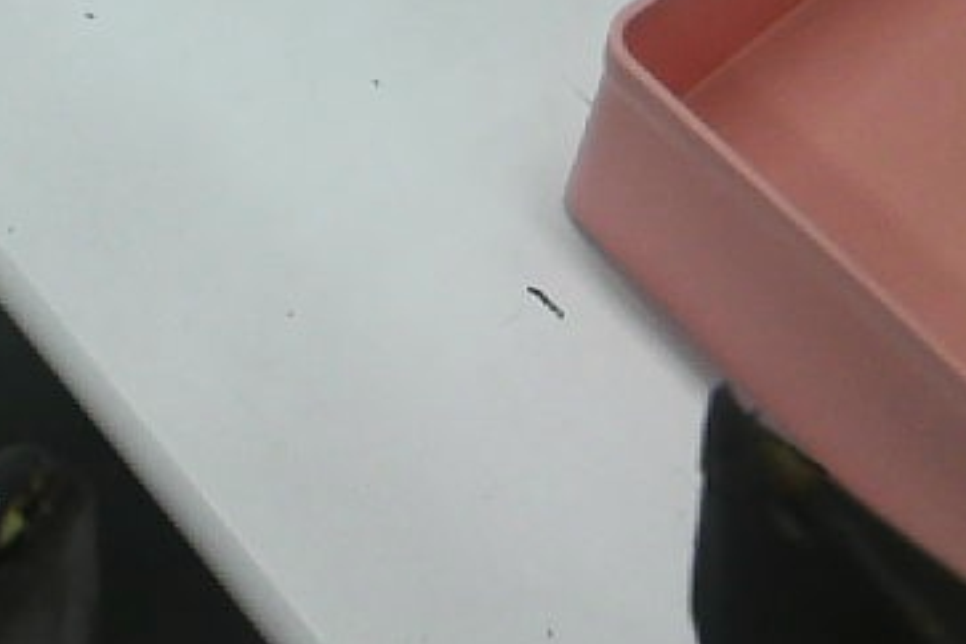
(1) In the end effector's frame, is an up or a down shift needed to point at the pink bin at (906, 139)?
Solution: Shift down.
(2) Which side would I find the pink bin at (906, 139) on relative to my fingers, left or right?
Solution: For the pink bin, it's right.
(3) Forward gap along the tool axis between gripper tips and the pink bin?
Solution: 36.0cm in the pointing direction.
